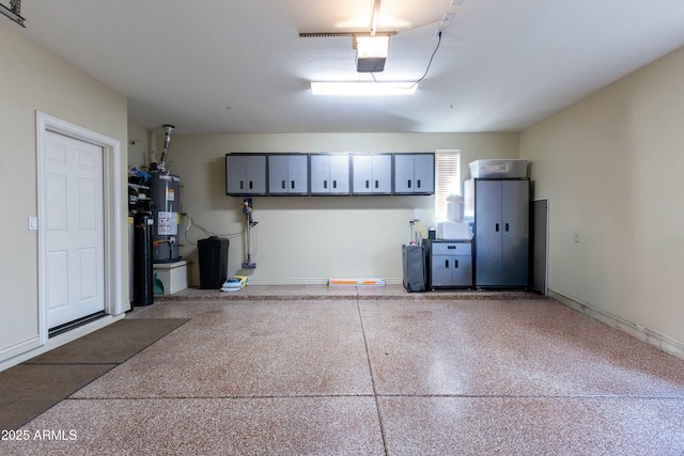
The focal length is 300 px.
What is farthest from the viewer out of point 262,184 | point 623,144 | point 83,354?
point 262,184

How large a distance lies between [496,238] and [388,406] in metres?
3.76

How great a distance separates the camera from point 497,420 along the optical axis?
1.87 meters

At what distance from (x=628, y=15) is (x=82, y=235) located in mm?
5603

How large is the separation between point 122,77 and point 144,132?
1.99 metres

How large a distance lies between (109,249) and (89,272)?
13.7 inches

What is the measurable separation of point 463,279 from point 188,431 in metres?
4.27

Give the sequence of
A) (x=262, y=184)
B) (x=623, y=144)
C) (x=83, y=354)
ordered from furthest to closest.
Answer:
(x=262, y=184) > (x=623, y=144) > (x=83, y=354)

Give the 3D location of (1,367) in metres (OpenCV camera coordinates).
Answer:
(-2.82, 1.16, 2.48)

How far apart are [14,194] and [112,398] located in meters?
1.98

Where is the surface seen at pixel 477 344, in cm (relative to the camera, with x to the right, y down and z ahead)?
(137, 118, 302)

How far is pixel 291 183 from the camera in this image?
5113mm

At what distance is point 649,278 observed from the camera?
120 inches

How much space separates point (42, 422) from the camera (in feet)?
6.13

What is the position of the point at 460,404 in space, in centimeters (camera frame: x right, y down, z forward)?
(80, 120, 204)

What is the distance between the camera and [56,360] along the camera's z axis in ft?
8.84

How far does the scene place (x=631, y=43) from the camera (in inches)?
105

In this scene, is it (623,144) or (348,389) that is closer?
(348,389)

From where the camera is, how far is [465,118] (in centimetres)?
467

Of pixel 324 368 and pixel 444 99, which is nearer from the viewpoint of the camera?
pixel 324 368

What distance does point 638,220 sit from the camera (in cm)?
317

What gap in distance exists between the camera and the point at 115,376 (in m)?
2.42

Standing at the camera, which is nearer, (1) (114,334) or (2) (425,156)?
(1) (114,334)
